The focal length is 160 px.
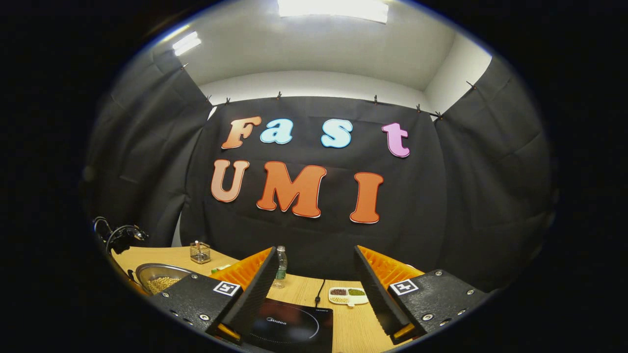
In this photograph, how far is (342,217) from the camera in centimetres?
76.1

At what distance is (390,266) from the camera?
9.5cm

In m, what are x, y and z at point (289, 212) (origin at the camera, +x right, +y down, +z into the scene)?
(-0.136, 0.186, 0.792)

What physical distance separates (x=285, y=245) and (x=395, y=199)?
0.64 m

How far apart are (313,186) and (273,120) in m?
0.56

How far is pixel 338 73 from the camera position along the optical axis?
5.876 ft

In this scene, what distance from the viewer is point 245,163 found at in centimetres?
86.2

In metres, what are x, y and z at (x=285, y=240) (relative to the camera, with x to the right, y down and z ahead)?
(-0.158, 0.362, 0.761)

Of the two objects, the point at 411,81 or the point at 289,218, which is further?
the point at 411,81

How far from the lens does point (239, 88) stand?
174.1 centimetres

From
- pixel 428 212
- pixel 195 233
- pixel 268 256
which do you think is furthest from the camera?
pixel 195 233

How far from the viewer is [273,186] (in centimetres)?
81.5

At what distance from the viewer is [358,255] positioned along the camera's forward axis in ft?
0.40

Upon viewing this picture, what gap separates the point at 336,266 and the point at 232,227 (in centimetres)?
64.4

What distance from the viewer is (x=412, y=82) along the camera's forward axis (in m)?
1.60

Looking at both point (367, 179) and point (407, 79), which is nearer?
point (367, 179)

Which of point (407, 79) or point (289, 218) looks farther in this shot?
point (407, 79)

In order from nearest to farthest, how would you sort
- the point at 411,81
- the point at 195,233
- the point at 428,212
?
the point at 428,212, the point at 195,233, the point at 411,81

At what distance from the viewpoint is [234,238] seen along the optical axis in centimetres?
79.1

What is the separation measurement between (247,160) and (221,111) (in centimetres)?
69.1

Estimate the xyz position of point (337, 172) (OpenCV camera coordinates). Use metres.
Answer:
(0.115, -0.047, 0.806)

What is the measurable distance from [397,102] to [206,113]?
7.131ft

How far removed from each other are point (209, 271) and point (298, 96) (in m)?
1.31
